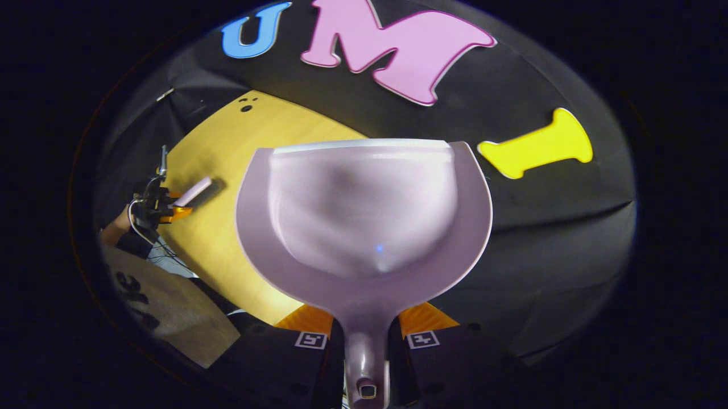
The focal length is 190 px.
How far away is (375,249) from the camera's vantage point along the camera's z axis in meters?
0.15

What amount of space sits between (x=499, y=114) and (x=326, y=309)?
407mm

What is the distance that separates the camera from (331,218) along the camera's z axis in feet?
0.53

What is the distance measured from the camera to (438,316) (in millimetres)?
85

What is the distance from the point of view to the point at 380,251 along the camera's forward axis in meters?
0.15

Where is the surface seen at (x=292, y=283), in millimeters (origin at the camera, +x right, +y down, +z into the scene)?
(-51, 60, 113)

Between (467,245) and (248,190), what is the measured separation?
0.616 feet

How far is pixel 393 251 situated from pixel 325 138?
1.893 ft

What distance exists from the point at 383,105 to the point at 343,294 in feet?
1.45

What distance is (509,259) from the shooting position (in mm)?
525

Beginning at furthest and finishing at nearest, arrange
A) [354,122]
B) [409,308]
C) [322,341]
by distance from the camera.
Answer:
1. [354,122]
2. [409,308]
3. [322,341]

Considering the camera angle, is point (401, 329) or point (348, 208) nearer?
point (401, 329)

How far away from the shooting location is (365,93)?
35.4 centimetres

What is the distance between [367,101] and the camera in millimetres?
383

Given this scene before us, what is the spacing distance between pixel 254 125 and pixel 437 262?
0.77m

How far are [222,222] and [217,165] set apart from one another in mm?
243

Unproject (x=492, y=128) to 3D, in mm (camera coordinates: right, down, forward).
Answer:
(257, -184, 267)

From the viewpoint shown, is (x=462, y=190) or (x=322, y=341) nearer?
(x=322, y=341)

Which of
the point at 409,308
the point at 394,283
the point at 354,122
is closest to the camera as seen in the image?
the point at 409,308

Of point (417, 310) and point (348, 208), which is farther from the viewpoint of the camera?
point (348, 208)

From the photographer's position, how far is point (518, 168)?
0.31m

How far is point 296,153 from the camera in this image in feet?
0.53

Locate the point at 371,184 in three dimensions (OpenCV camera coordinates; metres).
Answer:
(0.006, -0.025, 0.165)
